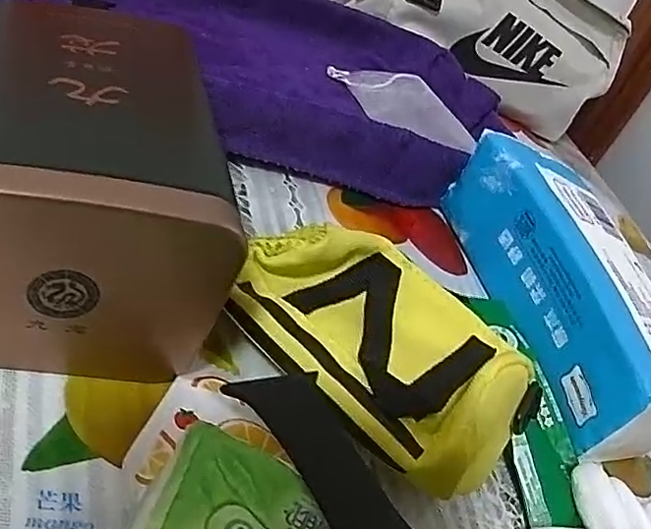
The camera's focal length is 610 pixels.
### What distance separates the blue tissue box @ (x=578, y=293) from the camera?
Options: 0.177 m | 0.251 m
0.251 m

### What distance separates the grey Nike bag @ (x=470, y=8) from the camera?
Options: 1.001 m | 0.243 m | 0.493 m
0.493 m

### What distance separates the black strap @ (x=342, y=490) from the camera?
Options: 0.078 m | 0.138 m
0.138 m

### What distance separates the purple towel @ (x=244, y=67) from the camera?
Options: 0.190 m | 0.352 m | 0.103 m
0.352 m

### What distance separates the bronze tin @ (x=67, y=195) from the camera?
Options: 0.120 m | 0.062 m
0.120 m

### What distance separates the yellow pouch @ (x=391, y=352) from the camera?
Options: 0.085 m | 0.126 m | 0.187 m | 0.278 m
0.187 m

